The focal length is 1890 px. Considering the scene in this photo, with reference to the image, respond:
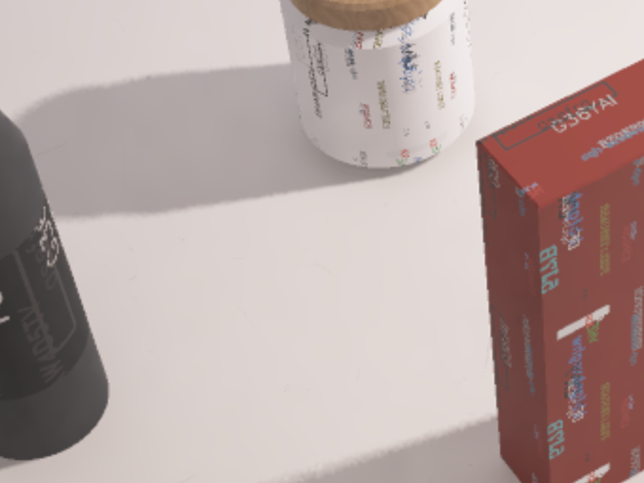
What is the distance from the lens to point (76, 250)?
832mm

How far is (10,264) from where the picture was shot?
0.680m

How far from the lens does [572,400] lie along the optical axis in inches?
26.00

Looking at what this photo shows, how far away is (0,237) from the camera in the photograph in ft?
2.198

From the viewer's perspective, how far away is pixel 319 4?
778 millimetres

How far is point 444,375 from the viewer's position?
762 mm

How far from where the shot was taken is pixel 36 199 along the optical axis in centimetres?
68.2

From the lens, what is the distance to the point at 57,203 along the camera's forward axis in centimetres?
85.3

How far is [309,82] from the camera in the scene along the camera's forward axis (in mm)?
816
